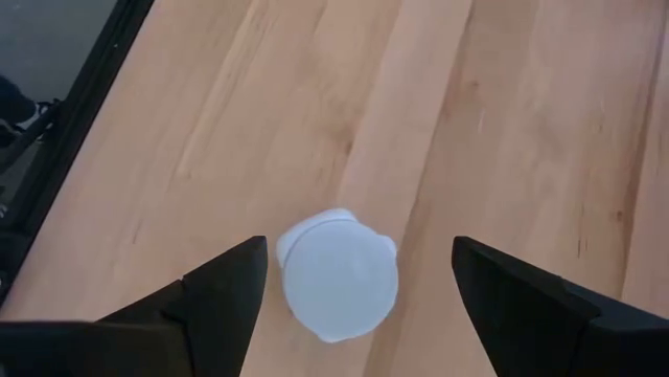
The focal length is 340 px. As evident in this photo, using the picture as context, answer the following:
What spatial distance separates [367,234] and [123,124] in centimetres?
16.7

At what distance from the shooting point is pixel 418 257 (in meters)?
0.20

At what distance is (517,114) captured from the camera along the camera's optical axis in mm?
220

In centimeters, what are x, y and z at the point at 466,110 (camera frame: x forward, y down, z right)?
(21.7, -5.1, 8.7)

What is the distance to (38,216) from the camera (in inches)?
7.30

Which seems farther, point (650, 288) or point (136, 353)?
point (650, 288)

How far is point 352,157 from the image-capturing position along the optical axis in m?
0.21

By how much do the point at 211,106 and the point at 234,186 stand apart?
5.2 centimetres

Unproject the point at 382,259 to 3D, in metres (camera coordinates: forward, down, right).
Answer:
(0.114, 0.023, 0.017)

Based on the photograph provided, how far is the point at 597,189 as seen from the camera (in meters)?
0.21

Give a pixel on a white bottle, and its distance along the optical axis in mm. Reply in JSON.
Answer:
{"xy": [337, 274], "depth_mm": 112}

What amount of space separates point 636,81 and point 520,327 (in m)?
0.25

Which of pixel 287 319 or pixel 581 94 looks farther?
pixel 581 94

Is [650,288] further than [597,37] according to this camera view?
No

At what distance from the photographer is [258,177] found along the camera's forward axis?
200mm

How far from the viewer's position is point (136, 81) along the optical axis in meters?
0.20

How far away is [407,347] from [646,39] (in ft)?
0.88

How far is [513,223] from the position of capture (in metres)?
0.21
